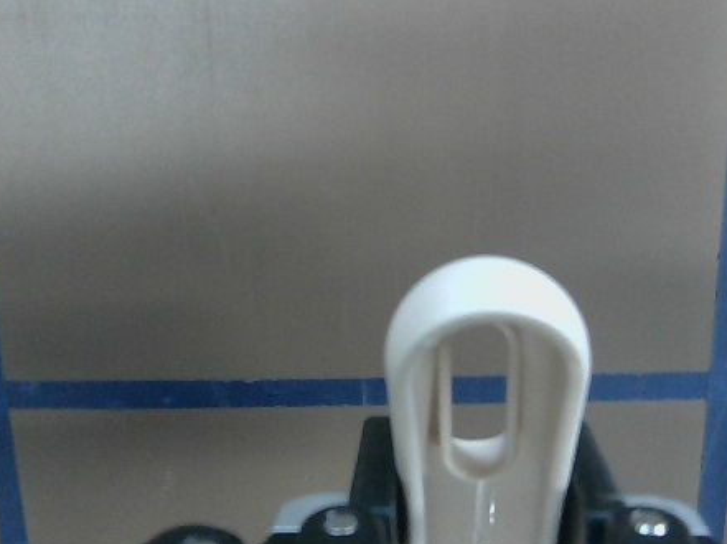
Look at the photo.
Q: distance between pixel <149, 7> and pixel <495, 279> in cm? roughly 15.6 cm
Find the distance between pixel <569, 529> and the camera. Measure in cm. roughly 12.9 cm
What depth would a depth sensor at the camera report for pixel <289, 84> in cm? roughly 23.6 cm
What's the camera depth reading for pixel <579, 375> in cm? roughly 12.9 cm
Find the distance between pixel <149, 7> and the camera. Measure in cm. roughly 23.5 cm
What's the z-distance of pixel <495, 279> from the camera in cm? roughly 13.5 cm
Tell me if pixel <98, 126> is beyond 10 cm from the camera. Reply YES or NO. YES
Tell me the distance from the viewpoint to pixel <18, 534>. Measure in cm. roughly 26.7 cm
